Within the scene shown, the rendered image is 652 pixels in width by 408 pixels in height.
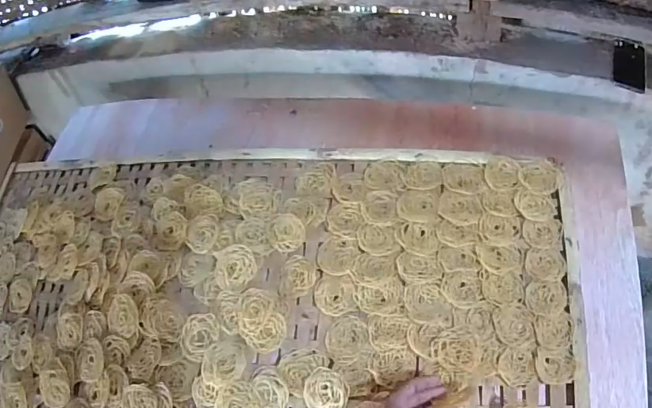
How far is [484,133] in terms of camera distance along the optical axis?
32.53 inches

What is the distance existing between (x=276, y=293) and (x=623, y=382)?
0.526 meters

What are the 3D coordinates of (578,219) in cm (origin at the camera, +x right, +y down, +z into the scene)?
(39.8, 1.7, 70.1)

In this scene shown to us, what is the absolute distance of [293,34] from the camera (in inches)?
37.09

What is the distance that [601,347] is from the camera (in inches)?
23.30

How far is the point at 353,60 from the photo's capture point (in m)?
0.935

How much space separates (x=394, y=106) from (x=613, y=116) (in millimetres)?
454

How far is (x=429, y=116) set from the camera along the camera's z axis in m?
0.848

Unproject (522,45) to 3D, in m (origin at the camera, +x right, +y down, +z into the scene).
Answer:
(0.367, -0.323, 0.866)

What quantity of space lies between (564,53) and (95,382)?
1.018 metres

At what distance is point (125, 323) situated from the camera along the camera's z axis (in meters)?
0.706

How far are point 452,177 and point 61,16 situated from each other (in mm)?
991

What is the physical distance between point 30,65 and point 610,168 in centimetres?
135.2

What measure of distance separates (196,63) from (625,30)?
87.2 cm

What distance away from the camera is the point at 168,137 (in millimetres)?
910

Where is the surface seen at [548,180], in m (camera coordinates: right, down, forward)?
(0.357, -0.047, 0.733)

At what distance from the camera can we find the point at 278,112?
0.910 m

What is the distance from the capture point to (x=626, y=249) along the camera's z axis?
26.13 inches
